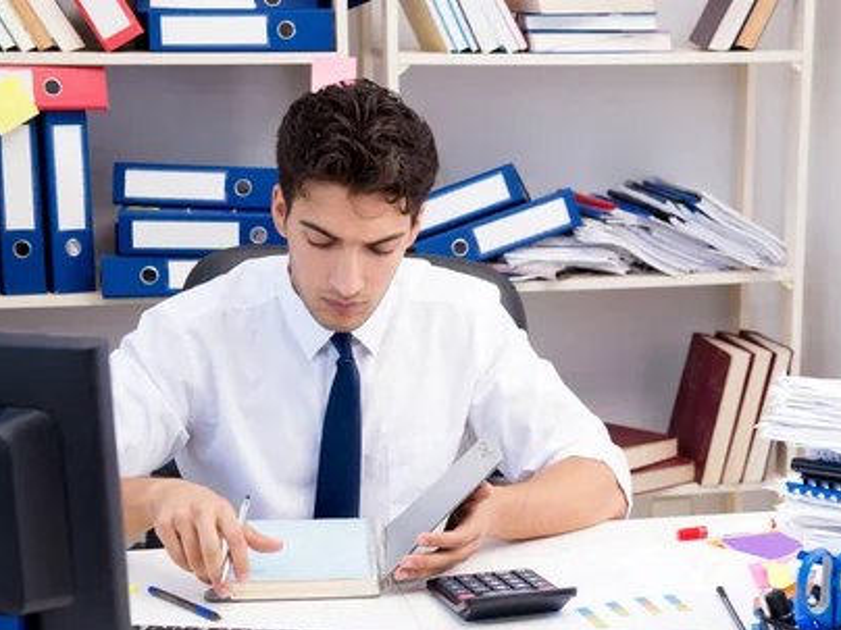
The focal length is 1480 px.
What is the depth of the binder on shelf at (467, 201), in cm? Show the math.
Edge pixels: (421, 217), (522, 180)
Physical span across the view ~ 20.7 cm
Span in pixels = sqrt((522 - 421)**2 + (217 - 180)**2) = 108 px
Distance = focal length * physical span / span in pixels = 1480 * 20.7 / 108 = 283.7 cm
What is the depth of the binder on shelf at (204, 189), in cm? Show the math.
Edge pixels: (113, 184), (273, 189)
Physical span across the view ~ 29.5 cm
Span in pixels = sqrt((273 - 113)**2 + (189 - 184)**2) = 160 px
Distance = focal length * physical span / span in pixels = 1480 * 29.5 / 160 = 272.9 cm
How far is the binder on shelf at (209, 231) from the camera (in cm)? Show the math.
Edge pixels: (115, 230), (279, 234)
Physical span across the view ~ 30.1 cm
Span in pixels = sqrt((279 - 115)**2 + (234 - 230)**2) = 164 px
Distance = focal length * physical span / span in pixels = 1480 * 30.1 / 164 = 271.6 cm
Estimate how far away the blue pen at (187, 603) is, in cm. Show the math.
Edge pixels: (147, 588), (221, 619)
Physical span across the view ~ 8.4 cm
Span in pixels = sqrt((221 - 147)**2 + (619 - 588)**2) = 80 px
Distance = focal length * physical span / span in pixels = 1480 * 8.4 / 80 = 155.4 cm
